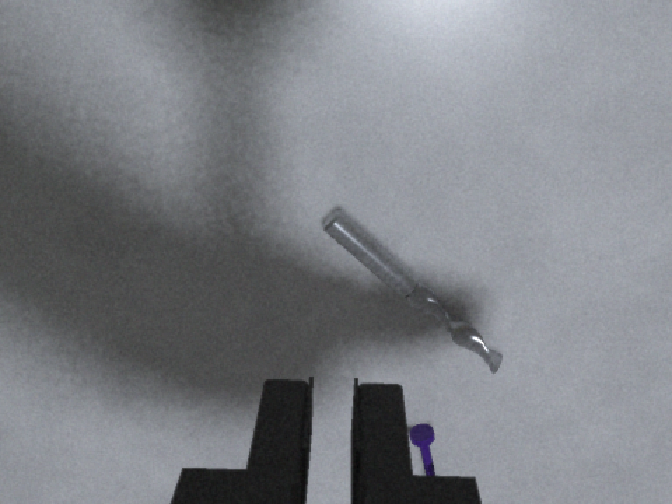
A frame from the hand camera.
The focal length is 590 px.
What's farther from the viewpoint: the bolt seen at (x=423, y=438) or the spot at pixel (x=522, y=25)?
Answer: the bolt seen at (x=423, y=438)
What's the distance to the spot at pixel (x=23, y=496) from the camera position?
Answer: 0.250 m
Of the spot at pixel (x=331, y=426) and the spot at pixel (x=216, y=178), which one is farther from the camera?
Answer: the spot at pixel (x=331, y=426)
the depth at the spot at pixel (x=157, y=226)?
Answer: 0.195 m
the depth at the spot at pixel (x=163, y=86)?
Answer: 0.175 m
